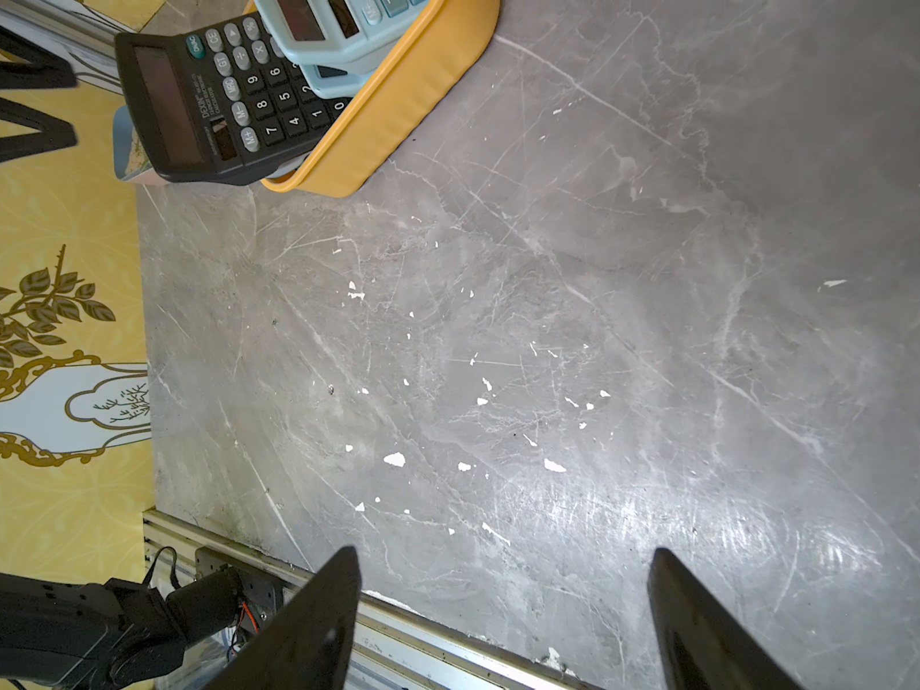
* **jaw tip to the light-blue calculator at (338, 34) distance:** 31.0 cm.
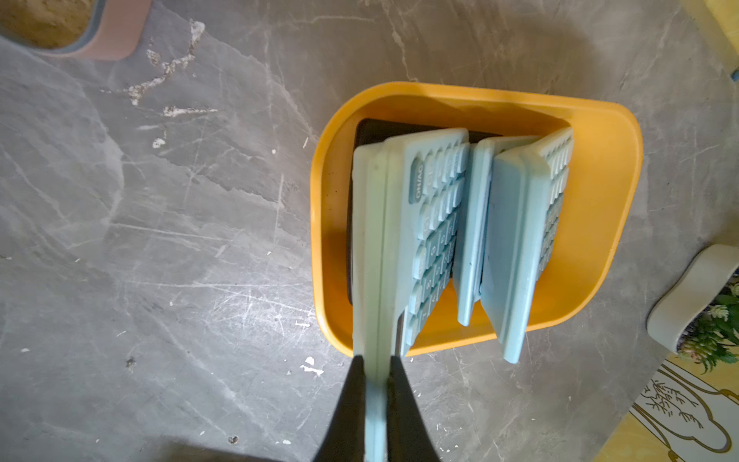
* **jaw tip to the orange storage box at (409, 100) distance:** 12.2 cm.
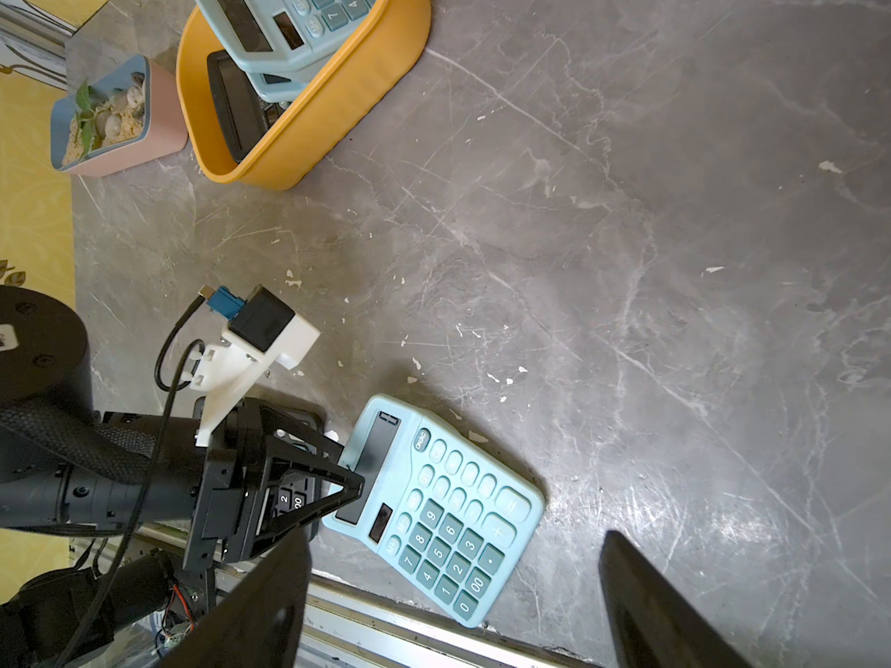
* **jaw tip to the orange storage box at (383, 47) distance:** 31.1 cm.
